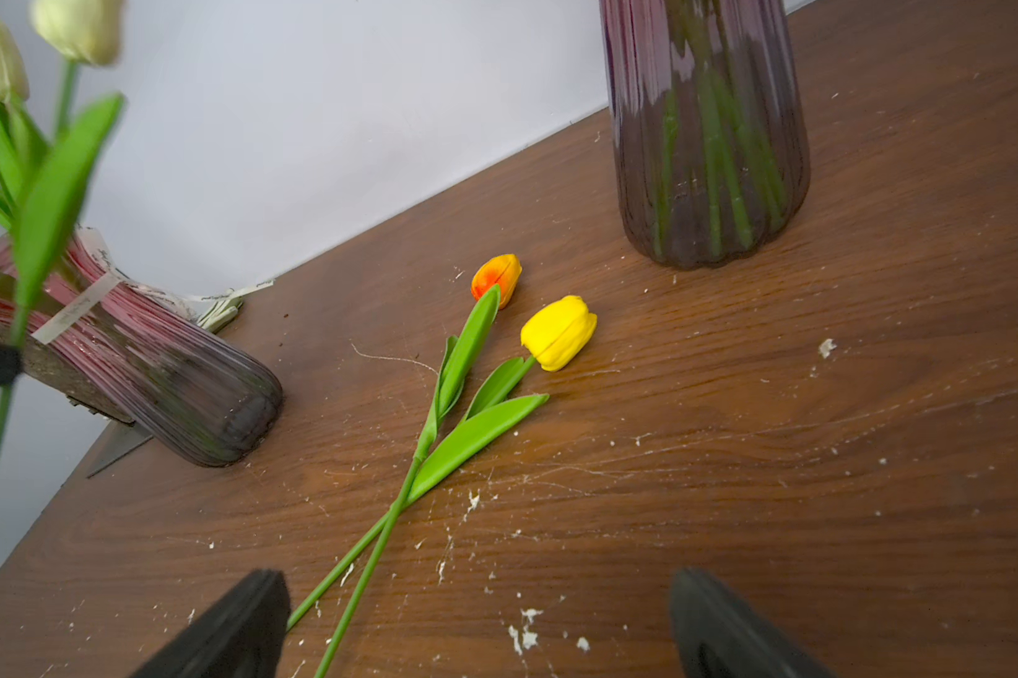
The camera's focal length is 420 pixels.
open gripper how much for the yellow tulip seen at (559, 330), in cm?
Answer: 4.2 cm
